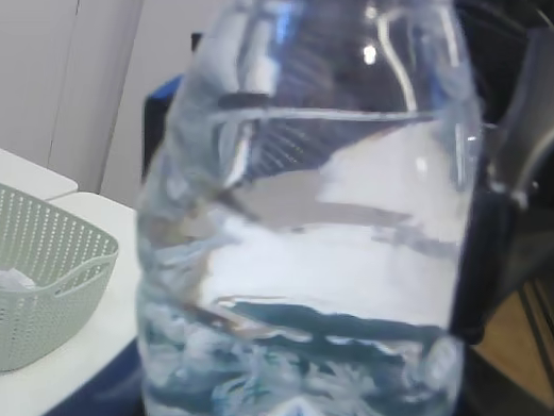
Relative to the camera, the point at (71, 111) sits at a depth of 178 centimetres.
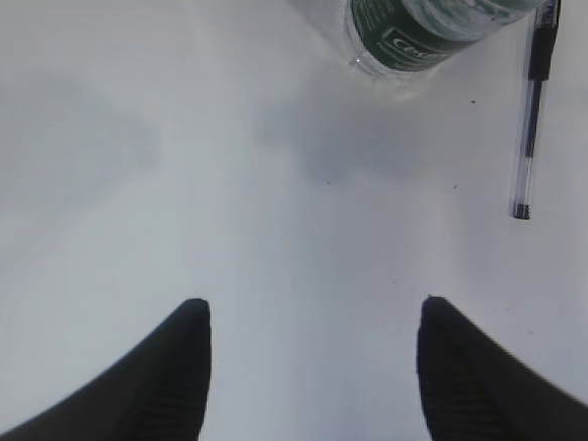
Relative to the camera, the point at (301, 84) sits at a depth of 28 centimetres.
